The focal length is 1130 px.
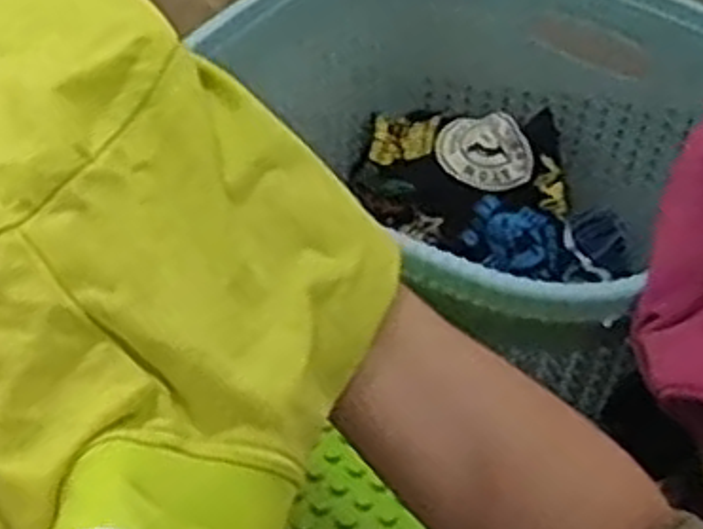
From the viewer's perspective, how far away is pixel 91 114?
1.276 feet

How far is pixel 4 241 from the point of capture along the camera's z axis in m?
0.370

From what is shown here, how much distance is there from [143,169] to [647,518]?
23.8 cm

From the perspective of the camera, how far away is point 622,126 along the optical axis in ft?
3.377

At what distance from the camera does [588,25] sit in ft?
3.225

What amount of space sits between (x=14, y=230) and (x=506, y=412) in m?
0.194

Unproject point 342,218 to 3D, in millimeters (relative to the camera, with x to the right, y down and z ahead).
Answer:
(-4, -17, 431)

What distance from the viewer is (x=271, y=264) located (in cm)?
40.6

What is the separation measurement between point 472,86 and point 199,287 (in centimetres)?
72.5

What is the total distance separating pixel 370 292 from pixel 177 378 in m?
0.083

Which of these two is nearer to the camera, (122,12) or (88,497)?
(88,497)

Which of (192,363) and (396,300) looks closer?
(192,363)

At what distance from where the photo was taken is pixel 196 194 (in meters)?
0.403

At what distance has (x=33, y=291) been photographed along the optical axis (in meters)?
0.364

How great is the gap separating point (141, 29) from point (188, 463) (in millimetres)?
157

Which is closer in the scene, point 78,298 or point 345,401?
point 78,298

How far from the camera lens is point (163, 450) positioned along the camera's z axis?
0.368m

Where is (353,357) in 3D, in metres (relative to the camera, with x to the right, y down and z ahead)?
(0.001, 0.035, 0.417)

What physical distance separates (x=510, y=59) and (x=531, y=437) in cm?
66.1

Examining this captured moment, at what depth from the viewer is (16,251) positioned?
1.213 feet

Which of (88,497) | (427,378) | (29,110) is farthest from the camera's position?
(427,378)

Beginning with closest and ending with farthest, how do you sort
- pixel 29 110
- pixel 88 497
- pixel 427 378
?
pixel 88 497 → pixel 29 110 → pixel 427 378

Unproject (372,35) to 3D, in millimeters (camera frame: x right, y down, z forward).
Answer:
(20, -216, 1076)
